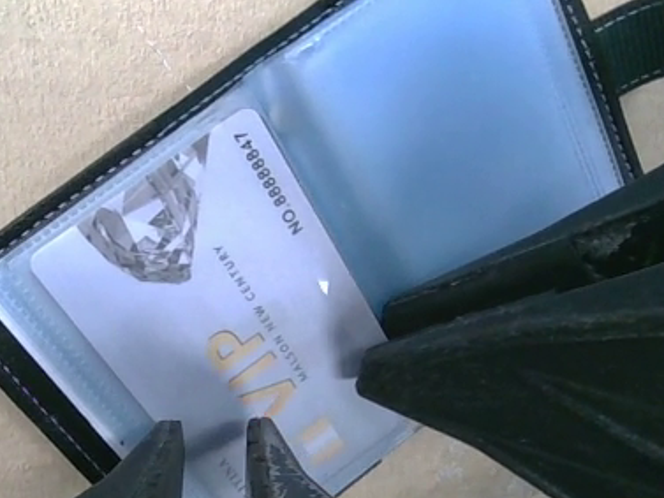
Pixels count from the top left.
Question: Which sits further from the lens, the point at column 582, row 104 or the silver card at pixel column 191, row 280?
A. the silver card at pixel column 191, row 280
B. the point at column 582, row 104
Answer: B

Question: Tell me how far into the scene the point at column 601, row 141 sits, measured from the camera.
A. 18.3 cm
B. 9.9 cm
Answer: A

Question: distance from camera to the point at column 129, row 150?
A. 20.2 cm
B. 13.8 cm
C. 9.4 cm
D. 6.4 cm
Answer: B

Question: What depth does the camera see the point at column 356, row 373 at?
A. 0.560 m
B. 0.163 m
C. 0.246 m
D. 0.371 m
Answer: B

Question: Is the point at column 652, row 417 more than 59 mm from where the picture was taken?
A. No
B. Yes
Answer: B

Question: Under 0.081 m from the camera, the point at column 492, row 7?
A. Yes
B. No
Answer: B

